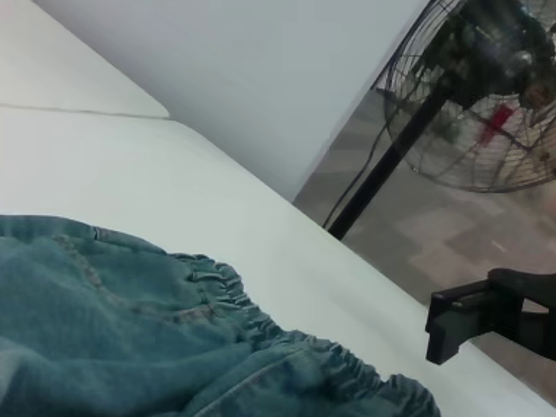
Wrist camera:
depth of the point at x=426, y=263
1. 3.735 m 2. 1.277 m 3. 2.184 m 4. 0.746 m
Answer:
1.
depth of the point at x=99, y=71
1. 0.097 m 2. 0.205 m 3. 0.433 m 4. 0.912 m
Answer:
4.
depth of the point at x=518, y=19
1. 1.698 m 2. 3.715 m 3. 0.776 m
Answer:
1.
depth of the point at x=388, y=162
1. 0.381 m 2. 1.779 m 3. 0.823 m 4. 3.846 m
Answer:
2.
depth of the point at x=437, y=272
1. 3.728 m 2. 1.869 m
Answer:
1.
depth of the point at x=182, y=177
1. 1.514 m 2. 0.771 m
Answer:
2.
